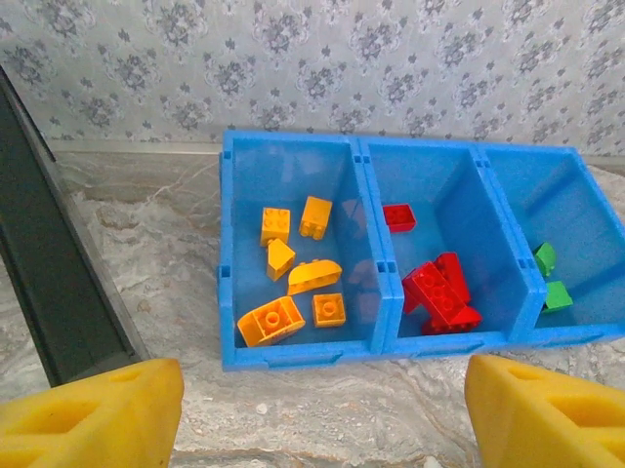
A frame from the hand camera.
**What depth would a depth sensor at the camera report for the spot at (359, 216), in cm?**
around 40.4 cm

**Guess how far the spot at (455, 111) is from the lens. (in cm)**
around 58.6 cm

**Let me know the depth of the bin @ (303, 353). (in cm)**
around 36.1 cm

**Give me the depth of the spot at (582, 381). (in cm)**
around 7.3 cm

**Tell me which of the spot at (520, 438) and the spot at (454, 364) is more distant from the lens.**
the spot at (454, 364)

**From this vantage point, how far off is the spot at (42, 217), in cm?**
around 25.9 cm

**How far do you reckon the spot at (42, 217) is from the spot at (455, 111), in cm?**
around 54.7 cm

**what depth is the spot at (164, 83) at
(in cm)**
around 48.2 cm

